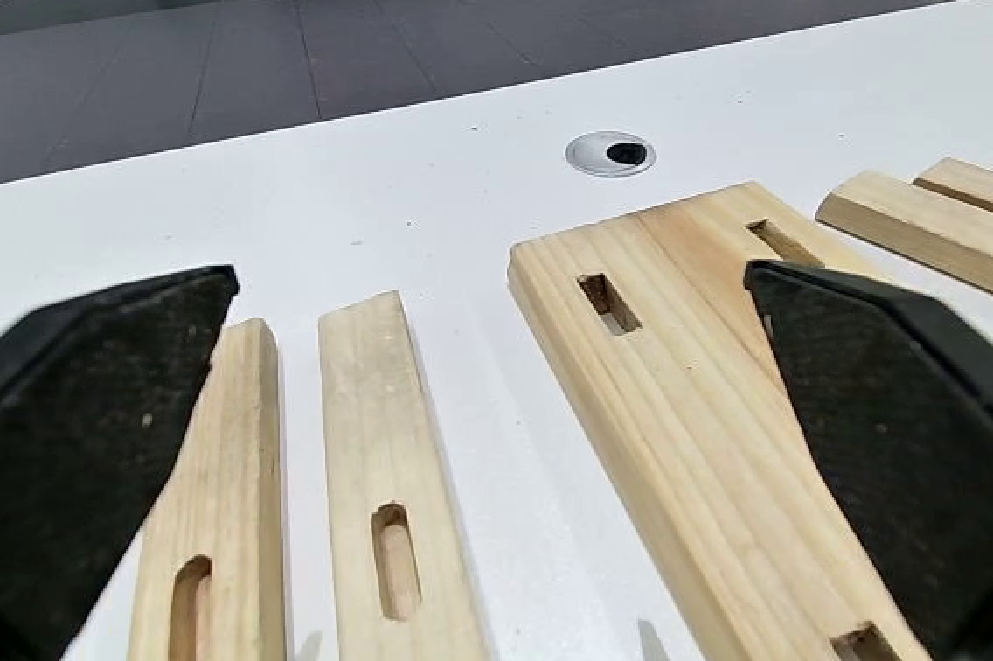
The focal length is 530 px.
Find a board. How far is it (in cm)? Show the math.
Location: (401, 581)
Endpoints: (328, 502), (442, 476)
Apparent span = √((442 - 328)² + (502 - 476)²) = 117 px
Real span ≈ 3.7 cm
Distance from the camera = focal length × real span / apparent span = 530 × 3.7 / 117 = 16.8 cm
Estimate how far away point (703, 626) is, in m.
0.149
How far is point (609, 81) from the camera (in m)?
0.497
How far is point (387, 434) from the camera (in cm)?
19.2
